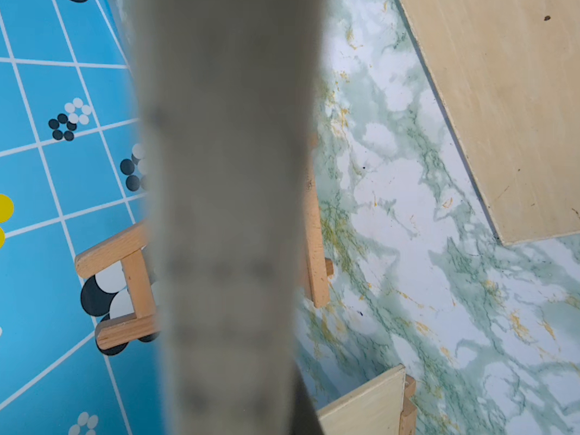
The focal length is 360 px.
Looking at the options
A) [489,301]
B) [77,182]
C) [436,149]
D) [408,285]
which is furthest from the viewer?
[77,182]

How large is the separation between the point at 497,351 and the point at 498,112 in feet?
0.750

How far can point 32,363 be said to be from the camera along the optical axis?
16.78 inches

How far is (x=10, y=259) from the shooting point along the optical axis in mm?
407

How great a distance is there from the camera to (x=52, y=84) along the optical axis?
0.449 metres

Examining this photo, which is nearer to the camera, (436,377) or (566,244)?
(566,244)

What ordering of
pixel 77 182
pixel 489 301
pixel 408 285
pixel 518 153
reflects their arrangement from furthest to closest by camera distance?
pixel 77 182, pixel 408 285, pixel 489 301, pixel 518 153

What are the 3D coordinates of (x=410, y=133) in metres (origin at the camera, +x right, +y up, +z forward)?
(0.116, 0.080, 0.370)

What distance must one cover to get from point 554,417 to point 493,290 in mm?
130

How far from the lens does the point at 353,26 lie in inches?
13.91

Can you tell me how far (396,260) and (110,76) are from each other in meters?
0.475

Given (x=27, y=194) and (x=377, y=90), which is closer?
(x=377, y=90)

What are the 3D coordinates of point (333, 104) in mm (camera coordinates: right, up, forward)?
(46, 117, 394)

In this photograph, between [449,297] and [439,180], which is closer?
[439,180]

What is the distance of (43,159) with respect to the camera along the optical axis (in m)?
0.439

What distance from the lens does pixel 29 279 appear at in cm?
42.5

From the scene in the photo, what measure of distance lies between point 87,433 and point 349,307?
369 millimetres

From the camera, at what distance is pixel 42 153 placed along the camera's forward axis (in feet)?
1.436

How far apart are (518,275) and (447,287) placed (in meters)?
0.064

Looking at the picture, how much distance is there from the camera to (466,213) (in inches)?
14.84

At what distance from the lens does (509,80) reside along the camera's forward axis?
313 mm

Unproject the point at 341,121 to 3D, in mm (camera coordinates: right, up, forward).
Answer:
(54, 100, 398)

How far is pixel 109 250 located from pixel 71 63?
0.341 m
